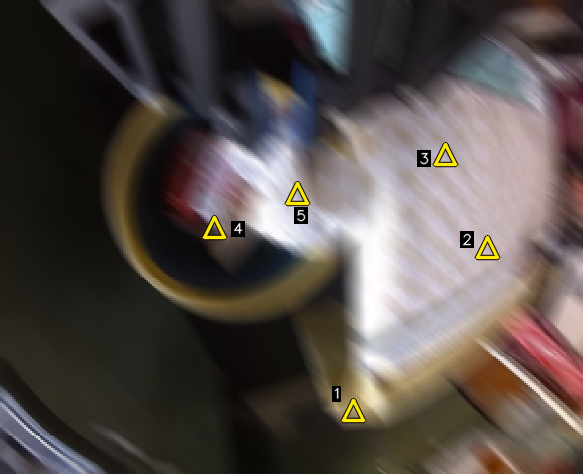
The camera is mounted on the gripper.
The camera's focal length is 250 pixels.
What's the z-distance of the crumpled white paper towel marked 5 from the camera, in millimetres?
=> 109 millimeters
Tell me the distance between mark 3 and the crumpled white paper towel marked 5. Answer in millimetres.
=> 186 millimeters
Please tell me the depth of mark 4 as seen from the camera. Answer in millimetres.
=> 294 millimeters
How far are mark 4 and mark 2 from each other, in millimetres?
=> 372 millimeters
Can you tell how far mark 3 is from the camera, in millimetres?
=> 200 millimeters
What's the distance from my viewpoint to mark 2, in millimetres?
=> 264 millimeters
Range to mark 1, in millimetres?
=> 296 millimeters
